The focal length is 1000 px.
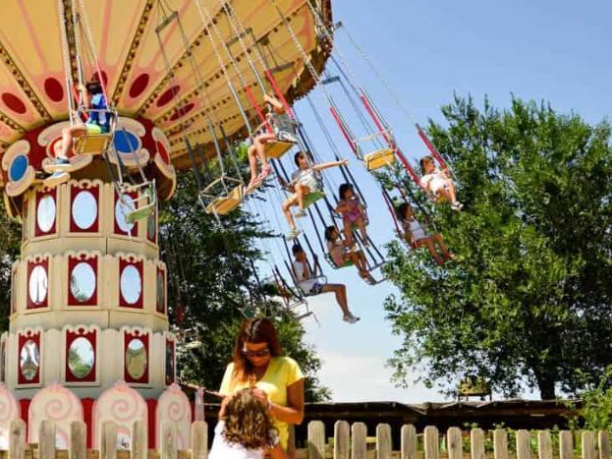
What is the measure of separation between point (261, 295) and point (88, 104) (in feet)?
36.0

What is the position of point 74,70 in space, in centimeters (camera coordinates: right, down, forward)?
(-317, -218, 1359)

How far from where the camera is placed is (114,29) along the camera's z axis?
13.3m

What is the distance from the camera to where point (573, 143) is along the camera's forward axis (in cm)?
3248

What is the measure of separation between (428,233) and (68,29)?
215 inches

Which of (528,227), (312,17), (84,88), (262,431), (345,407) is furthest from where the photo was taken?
(528,227)

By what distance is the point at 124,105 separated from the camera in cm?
1445

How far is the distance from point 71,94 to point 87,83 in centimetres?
159

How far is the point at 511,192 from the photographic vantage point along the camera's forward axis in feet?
107

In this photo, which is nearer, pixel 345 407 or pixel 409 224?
pixel 409 224

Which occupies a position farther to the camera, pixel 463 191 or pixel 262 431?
pixel 463 191

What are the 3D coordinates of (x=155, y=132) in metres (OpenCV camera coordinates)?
(-2.26, -1.46, 15.01)

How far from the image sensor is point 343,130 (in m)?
11.8

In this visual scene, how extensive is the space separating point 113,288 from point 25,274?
1388 millimetres

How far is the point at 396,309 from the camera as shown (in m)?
32.9

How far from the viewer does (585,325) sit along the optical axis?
30.7m

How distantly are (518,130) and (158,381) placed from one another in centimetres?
2278

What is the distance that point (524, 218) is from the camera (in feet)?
106

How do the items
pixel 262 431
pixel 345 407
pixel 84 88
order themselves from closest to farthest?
1. pixel 262 431
2. pixel 84 88
3. pixel 345 407

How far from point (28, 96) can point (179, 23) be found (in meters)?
2.53

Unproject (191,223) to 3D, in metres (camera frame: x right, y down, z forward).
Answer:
(-3.35, -0.17, 29.07)

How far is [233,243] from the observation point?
28814mm

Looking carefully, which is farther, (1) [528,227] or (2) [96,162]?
(1) [528,227]
